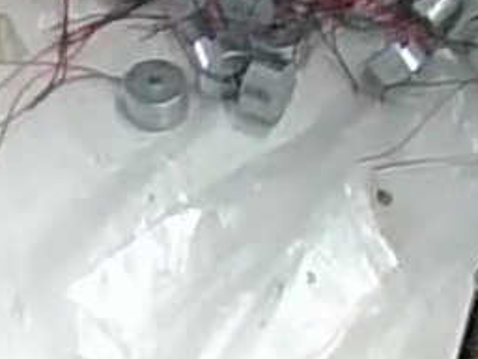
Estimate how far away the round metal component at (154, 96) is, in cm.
41.9
